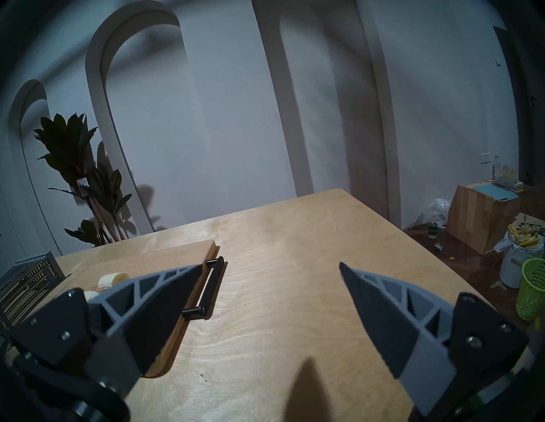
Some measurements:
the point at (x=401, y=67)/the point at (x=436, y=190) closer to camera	The point at (x=401, y=67)
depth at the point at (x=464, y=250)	1.2 m
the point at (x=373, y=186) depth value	1.7 m
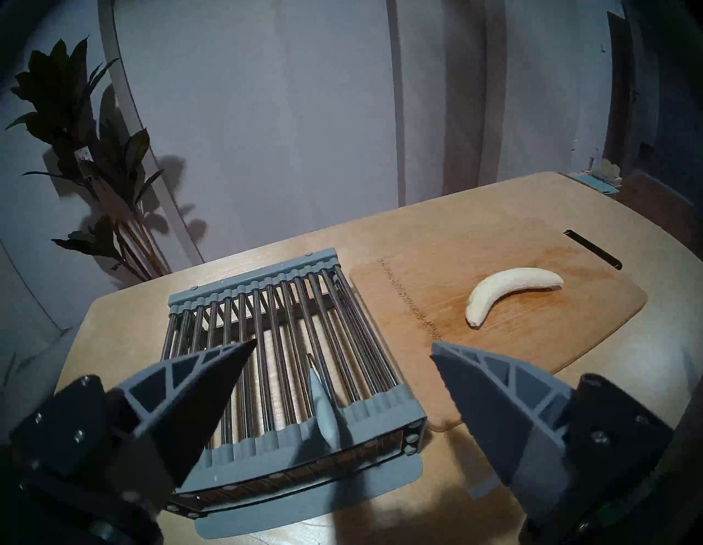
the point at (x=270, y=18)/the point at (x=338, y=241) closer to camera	The point at (x=338, y=241)
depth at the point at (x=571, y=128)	1.7 m
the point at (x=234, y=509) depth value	0.2 m
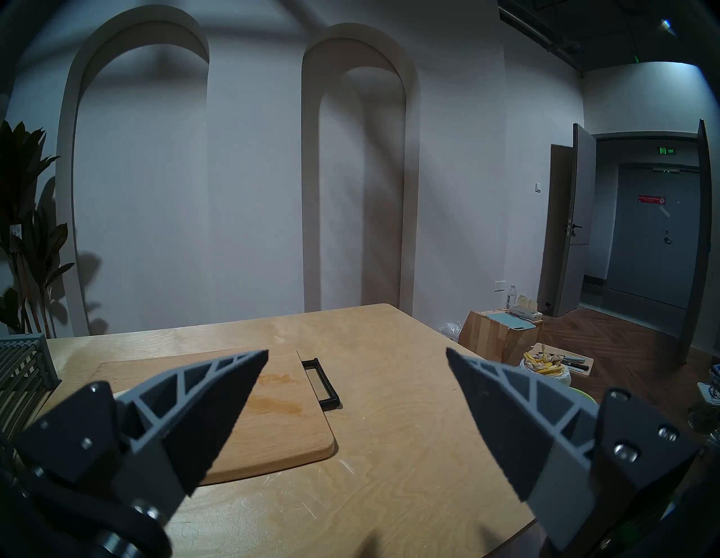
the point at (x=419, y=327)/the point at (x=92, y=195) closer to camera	The point at (x=419, y=327)
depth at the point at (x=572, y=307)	3.0 m
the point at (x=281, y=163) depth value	1.5 m
